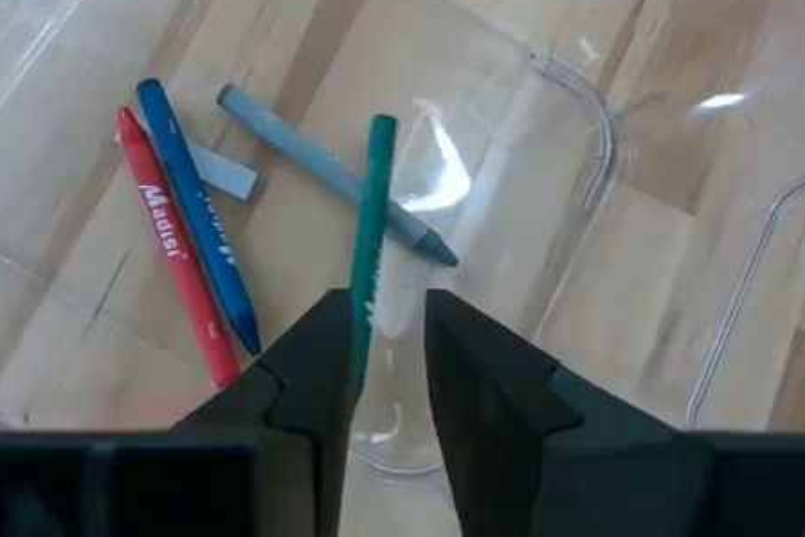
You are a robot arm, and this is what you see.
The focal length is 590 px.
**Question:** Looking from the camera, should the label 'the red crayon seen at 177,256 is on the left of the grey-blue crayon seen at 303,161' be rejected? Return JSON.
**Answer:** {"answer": "no"}

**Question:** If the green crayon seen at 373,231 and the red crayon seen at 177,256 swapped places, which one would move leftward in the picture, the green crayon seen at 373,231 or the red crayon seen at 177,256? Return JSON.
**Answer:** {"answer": "the green crayon"}

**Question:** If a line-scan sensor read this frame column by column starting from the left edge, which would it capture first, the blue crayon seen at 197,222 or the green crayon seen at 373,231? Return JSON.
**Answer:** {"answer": "the blue crayon"}

